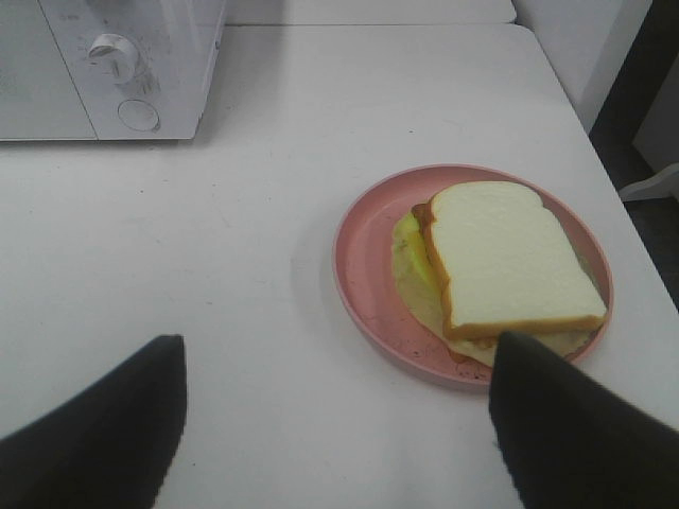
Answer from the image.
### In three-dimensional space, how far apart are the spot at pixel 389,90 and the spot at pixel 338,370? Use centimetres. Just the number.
34.6

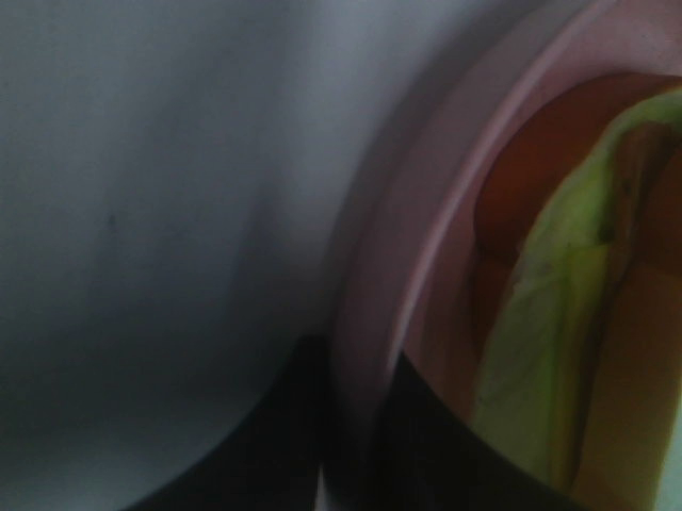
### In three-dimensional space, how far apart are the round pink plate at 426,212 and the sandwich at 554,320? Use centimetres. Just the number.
6.0

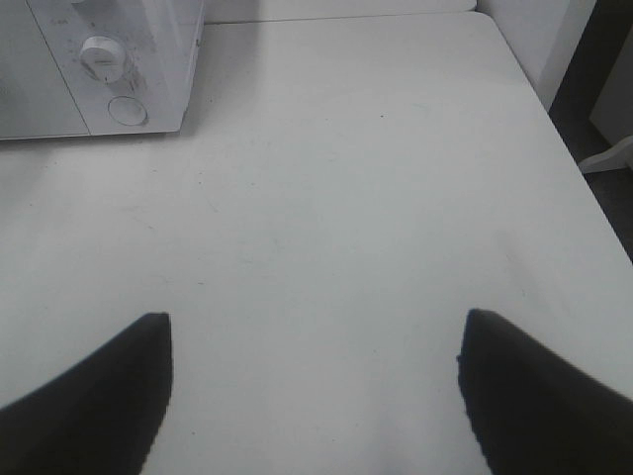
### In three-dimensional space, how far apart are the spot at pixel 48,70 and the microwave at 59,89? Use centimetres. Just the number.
2.1

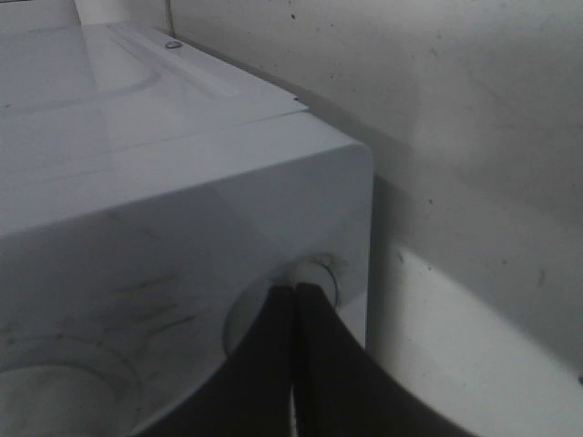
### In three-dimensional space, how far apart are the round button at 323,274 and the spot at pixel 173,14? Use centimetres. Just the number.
25.2

